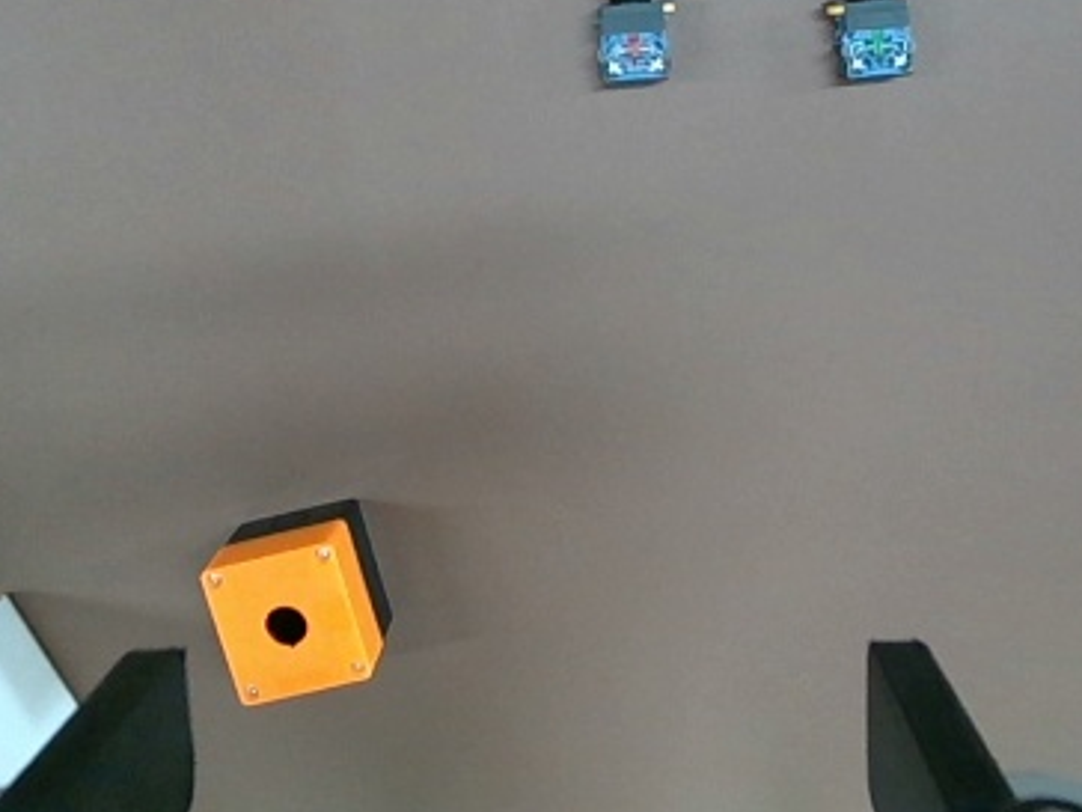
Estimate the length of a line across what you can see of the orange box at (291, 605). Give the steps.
True size ≈ 8.6 cm
Opposite edges: (217, 627), (380, 581)
Size in pixels = √((380 - 217)² + (627 - 581)²) = 169 px
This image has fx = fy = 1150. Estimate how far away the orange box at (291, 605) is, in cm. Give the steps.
Distance = focal length · true size / size in pixels = 1150 · 8.6 / 169 = 58.5 cm
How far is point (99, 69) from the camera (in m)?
0.608
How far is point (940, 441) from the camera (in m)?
0.636
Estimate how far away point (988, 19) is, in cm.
59.9
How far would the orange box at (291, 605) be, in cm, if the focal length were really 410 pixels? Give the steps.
Distance = focal length · true size / size in pixels = 410 · 8.6 / 169 = 20.9 cm
